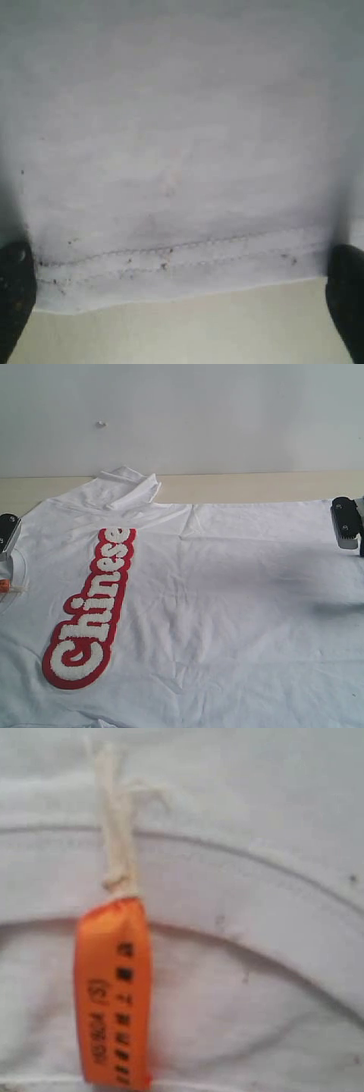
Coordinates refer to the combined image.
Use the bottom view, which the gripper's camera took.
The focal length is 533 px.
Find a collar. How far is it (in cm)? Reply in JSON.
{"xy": [288, 898], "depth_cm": 11.4}
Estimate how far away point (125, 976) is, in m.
0.11
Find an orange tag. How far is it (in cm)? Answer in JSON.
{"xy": [117, 995], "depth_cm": 10.8}
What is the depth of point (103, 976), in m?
0.11
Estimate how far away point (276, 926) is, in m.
0.12
